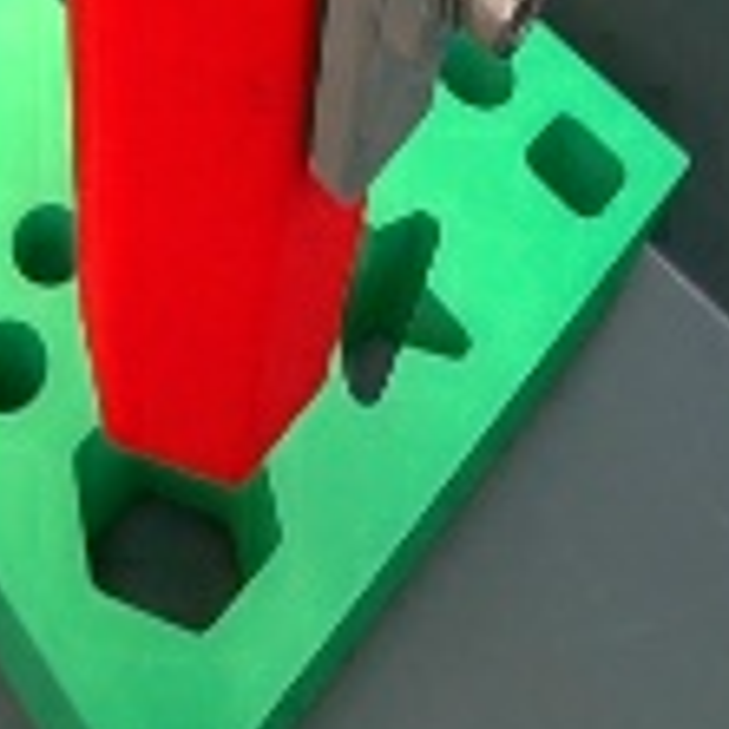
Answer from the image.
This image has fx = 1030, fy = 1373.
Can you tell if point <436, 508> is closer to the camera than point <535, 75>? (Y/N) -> Y.
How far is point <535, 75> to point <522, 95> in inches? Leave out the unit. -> 0.3
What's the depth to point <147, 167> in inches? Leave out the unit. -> 5.7
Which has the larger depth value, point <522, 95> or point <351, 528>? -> point <522, 95>
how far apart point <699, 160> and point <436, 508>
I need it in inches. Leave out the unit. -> 6.1
